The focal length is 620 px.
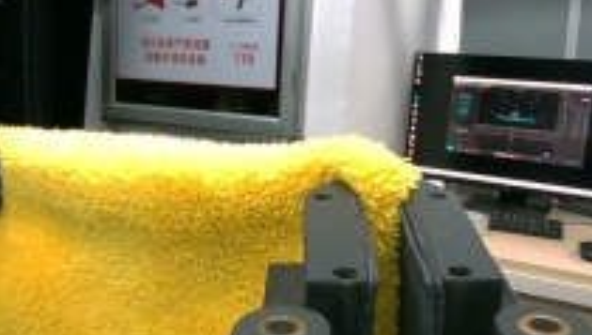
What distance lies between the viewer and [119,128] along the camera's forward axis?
5.815 ft

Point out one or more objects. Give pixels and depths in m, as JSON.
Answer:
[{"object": "towel", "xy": [148, 305], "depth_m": 0.147}]

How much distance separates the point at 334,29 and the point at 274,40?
0.154 m

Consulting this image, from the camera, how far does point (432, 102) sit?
177.9cm

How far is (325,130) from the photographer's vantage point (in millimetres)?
1463

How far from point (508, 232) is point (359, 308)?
1521mm

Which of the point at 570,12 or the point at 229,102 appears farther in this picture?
the point at 570,12

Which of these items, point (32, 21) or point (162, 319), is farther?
point (32, 21)

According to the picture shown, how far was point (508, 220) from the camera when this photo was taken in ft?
5.007

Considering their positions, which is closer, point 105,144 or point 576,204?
point 105,144

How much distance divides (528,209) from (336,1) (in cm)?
79.9

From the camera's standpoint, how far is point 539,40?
5.972ft

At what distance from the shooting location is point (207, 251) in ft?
0.435

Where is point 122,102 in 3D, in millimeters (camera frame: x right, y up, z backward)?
(-486, 181, -1755)

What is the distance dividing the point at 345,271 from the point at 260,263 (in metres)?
0.050

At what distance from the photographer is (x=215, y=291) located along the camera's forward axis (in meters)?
0.134

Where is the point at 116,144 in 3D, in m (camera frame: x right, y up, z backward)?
(-0.046, 0.006, -0.159)

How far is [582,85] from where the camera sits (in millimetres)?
1556
